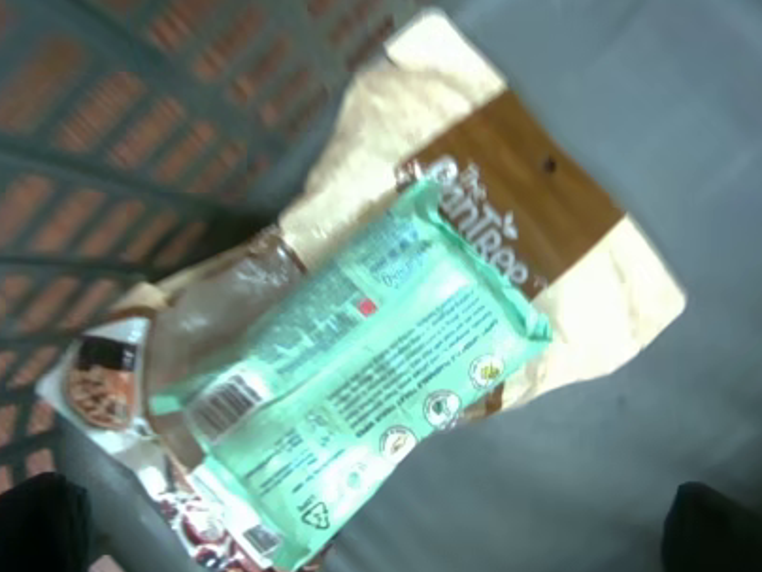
Taking x as the pixel column, increasing rightward, which object would argmin over x return: the brown-and-cream packet at <557, 216> or the mint-green packet at <351, 376>? Answer in JSON.
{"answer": "the mint-green packet"}
For the brown-and-cream packet at <557, 216> to stay on its side of the gripper but get farther away, must it move left or right in the camera's view? Answer in JSON.
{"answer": "right"}
